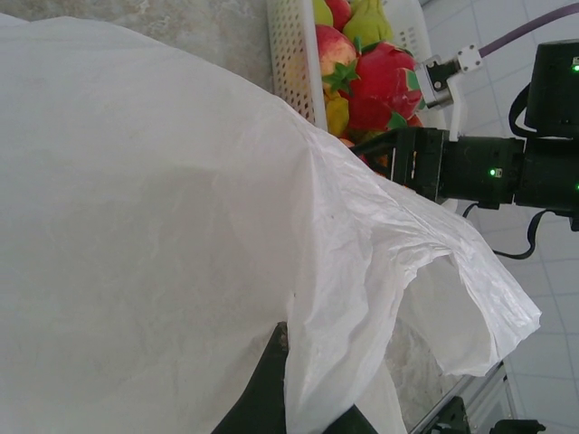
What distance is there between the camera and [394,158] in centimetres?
29.0

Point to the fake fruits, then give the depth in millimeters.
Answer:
[362,73], 376 millimeters

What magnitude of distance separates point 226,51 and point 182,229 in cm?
23.2

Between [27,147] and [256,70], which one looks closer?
[27,147]

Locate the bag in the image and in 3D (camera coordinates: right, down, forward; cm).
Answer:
[164,208], at (-9.6, -0.8, 27.5)

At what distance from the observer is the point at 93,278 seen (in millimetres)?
258

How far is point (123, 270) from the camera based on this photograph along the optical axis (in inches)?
10.56

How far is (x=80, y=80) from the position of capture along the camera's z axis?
0.25 meters

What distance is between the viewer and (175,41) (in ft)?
1.18

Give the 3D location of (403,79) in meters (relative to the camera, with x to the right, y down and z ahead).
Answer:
(0.120, -0.146, 0.370)

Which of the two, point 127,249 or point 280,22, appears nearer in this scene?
point 127,249

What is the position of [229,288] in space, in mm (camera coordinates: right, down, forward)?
(-49, 58, 291)

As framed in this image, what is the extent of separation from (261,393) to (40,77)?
0.926 feet

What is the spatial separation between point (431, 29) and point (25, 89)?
30.26 inches

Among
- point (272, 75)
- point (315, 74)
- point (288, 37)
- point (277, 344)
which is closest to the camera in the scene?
point (277, 344)

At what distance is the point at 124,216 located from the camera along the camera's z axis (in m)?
0.27

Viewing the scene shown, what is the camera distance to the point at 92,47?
257mm

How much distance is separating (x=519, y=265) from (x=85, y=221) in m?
0.74

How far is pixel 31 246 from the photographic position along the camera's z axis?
0.778 feet
